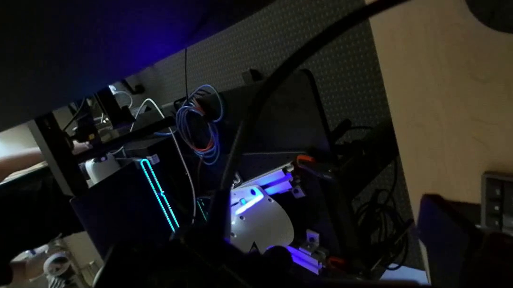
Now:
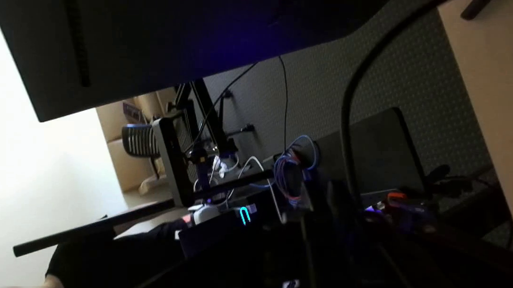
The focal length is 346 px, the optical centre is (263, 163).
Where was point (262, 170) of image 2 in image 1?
[162, 117]
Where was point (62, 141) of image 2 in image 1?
out of view
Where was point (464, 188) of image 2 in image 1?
[364, 149]
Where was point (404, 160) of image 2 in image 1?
[313, 123]
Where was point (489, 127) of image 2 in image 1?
[397, 107]
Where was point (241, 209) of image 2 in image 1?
[142, 161]
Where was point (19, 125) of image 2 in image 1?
out of view
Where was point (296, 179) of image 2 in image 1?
[202, 129]
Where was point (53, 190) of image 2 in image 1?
out of view
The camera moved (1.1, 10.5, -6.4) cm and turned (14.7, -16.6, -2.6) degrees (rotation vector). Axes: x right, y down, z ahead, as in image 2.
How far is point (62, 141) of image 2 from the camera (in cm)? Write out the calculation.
Match in image 1: out of view, so can't triangulate
Estimated depth ~ 261.7 cm
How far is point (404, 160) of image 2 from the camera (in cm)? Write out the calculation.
Match in image 1: (313, 123)
Lens distortion: small
With the camera's turn undone = (313, 123) rotated by (-14.7, 16.6, 2.6) degrees = (424, 218)
Shift in y = 218 - 160 = 58 px
Pixels from centre = 218 - 163 = 55 px
Depth = (focal length * move down - pixels from centre * move ahead) / shift = (346 * 10.5 - 55 * (-6.4)) / 58 = (3633 - (-352)) / 58 = 3985 / 58 = 68.7 cm
